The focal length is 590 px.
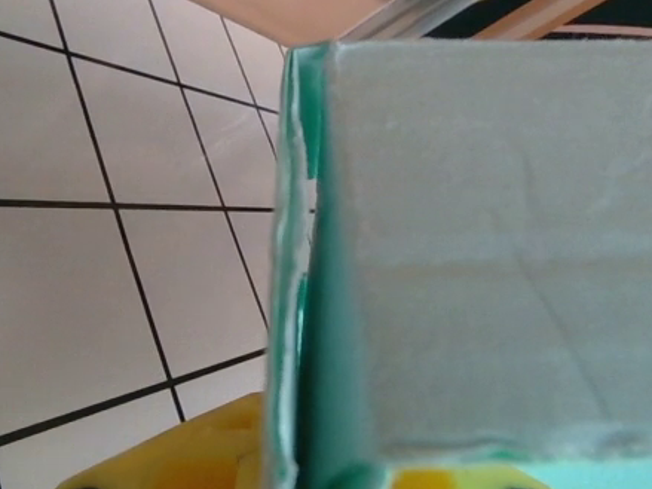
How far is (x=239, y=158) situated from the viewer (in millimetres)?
448

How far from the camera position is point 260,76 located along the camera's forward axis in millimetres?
540

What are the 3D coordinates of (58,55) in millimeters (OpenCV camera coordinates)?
(-154, -109, 323)

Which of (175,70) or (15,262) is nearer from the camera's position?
(15,262)

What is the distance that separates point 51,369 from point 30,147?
0.112m

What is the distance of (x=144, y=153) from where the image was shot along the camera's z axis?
35.4 centimetres

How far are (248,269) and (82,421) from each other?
16.9 cm

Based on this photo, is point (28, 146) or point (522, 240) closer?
point (522, 240)

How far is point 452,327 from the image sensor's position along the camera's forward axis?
0.178ft

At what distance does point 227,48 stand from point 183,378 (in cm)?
31.4

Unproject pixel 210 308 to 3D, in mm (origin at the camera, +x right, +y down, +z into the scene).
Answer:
(-69, 38, 349)

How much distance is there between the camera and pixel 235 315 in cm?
36.6

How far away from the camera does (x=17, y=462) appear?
0.218 meters

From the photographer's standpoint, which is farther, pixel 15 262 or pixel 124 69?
pixel 124 69

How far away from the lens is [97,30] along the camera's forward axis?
0.362 m

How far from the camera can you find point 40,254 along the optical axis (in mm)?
263

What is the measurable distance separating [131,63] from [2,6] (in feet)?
0.302
